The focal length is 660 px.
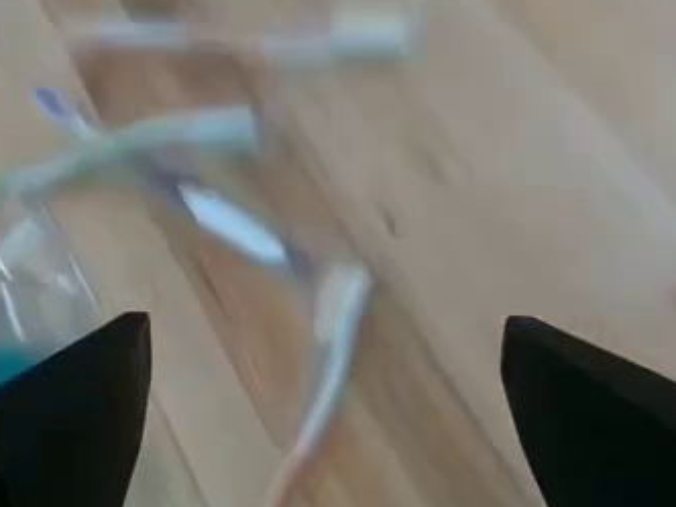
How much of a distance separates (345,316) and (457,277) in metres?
0.047

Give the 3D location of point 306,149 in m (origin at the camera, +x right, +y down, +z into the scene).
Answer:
(-0.014, -0.044, 0.281)

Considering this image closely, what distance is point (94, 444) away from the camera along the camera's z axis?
0.079 meters

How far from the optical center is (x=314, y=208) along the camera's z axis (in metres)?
0.277

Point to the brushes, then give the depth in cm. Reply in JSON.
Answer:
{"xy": [324, 339], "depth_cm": 27.0}

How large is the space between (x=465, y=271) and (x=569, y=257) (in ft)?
0.116

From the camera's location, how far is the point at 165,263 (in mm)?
307

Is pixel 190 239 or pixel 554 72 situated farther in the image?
pixel 190 239

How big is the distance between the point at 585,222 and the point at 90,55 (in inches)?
10.15

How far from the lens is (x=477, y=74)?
9.97 inches

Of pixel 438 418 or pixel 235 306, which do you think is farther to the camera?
pixel 235 306

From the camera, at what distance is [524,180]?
0.244m

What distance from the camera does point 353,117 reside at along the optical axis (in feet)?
0.896

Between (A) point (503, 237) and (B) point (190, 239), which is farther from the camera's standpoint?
(B) point (190, 239)

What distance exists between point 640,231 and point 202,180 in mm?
179

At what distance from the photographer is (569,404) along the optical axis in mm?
89

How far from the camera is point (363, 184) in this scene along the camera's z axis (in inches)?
10.59

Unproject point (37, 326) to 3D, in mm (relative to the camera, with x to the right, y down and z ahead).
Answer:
(-160, 39, 339)
